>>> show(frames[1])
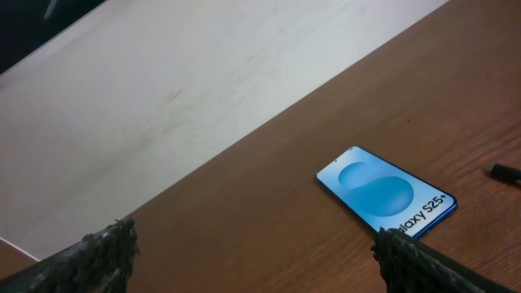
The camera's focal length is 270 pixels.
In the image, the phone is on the right.
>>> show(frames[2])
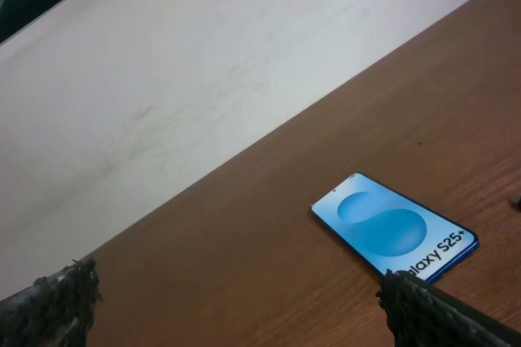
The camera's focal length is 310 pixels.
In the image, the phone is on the right.
